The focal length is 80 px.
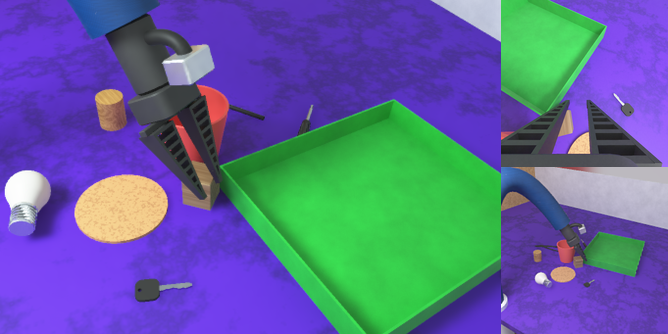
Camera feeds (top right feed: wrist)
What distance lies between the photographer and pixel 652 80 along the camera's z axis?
21.2cm

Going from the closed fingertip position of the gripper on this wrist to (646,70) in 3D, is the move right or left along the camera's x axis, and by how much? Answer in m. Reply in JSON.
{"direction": "right", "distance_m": 0.177}

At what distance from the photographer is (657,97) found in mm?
197

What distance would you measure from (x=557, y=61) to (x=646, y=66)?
0.239 m

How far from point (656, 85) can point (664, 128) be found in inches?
3.89

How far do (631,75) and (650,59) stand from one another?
0.087m

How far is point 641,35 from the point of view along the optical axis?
0.269 metres

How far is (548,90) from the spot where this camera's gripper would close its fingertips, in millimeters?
88

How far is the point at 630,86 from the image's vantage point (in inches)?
7.93

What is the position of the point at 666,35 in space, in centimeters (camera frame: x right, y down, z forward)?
(27.8, -16.2, 27.8)

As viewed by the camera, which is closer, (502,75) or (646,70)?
(502,75)

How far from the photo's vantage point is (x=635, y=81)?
207mm

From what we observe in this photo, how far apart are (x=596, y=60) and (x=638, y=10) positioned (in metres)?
0.297

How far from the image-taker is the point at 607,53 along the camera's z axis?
0.231 m

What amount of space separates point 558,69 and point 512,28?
190 mm

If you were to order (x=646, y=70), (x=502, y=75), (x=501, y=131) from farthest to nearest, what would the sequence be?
1. (x=646, y=70)
2. (x=502, y=75)
3. (x=501, y=131)

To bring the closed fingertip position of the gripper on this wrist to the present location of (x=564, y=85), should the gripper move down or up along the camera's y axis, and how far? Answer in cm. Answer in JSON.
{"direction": "up", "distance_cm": 2.4}

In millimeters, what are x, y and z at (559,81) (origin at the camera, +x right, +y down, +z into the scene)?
(-56, -4, 188)

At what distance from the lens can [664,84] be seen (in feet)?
0.691

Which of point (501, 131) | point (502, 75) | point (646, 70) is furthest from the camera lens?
point (646, 70)

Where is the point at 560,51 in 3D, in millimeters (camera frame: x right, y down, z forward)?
(-64, -84, 218)

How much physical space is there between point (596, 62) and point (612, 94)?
0.093m

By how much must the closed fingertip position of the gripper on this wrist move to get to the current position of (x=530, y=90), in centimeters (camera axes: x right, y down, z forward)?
(-10.7, -1.4, 5.0)

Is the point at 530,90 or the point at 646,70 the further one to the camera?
the point at 646,70

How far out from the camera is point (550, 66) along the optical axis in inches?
7.87

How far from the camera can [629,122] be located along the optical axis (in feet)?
0.564
